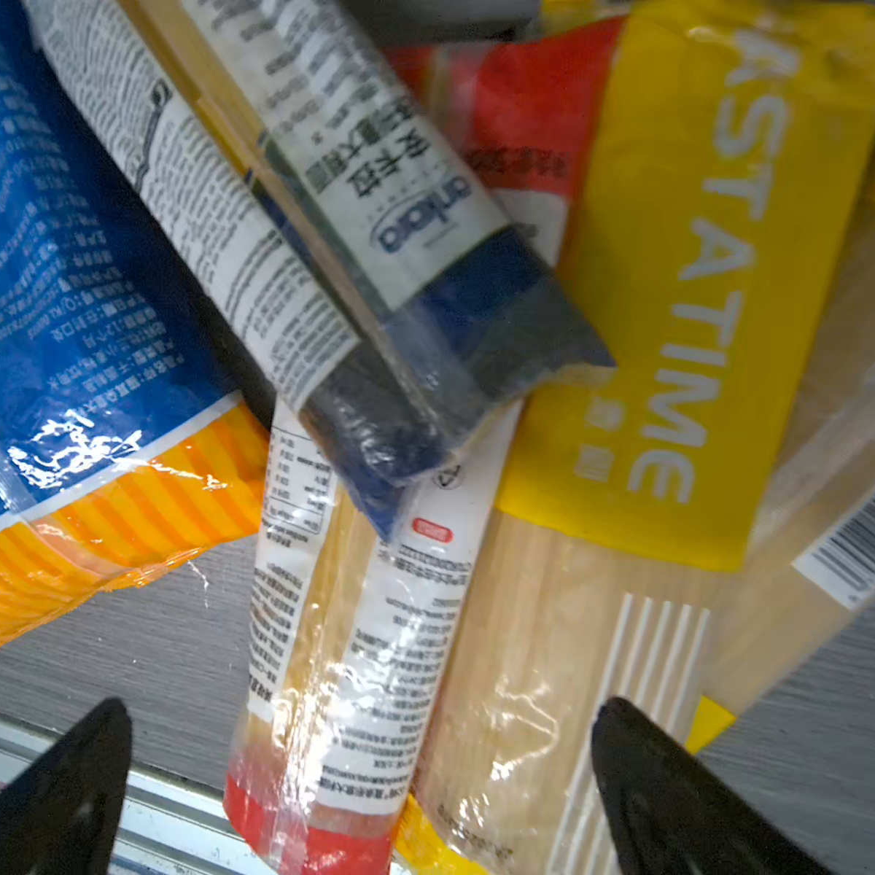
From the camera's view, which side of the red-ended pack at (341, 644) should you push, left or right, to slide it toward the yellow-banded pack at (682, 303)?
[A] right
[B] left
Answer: [B] left
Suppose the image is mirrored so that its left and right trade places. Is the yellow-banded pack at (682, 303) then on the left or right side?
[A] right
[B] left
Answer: [B] left
